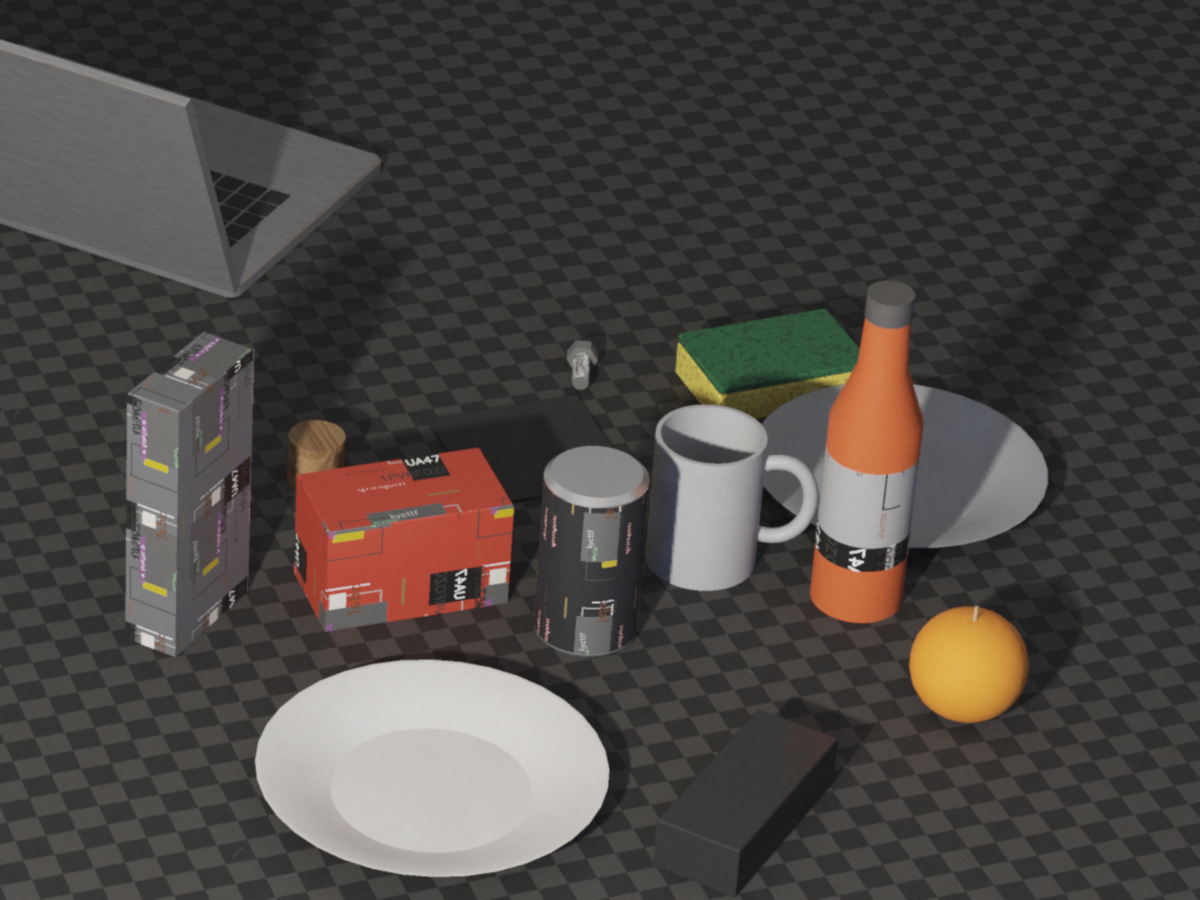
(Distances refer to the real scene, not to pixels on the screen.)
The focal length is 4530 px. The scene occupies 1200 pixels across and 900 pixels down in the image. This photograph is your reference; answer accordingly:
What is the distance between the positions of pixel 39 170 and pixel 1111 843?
0.936 m

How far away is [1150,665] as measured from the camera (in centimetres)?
290.1

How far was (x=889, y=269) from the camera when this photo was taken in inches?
129.54

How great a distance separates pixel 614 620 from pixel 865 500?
17.6 cm

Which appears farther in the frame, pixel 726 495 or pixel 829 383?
pixel 829 383

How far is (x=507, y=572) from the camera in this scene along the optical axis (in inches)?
114.10

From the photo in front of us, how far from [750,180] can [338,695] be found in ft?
2.441

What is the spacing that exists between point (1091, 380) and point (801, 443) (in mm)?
239

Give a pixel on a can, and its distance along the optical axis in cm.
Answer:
[591, 551], 282.0 cm

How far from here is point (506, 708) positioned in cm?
279.6

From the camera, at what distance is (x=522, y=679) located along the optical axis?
110.52 inches

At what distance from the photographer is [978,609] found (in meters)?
2.826

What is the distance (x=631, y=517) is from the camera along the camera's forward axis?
2816 millimetres

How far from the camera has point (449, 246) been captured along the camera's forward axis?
327.8 cm

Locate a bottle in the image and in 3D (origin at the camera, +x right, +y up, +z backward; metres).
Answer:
[870,470], at (0.170, -0.013, -2.855)

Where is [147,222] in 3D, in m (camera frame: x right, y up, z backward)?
(-0.317, 0.159, -3.170)

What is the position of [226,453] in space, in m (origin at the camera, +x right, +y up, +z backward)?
(-0.232, -0.002, -2.814)

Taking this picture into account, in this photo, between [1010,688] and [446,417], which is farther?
[446,417]

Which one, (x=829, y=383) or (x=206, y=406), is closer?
(x=206, y=406)
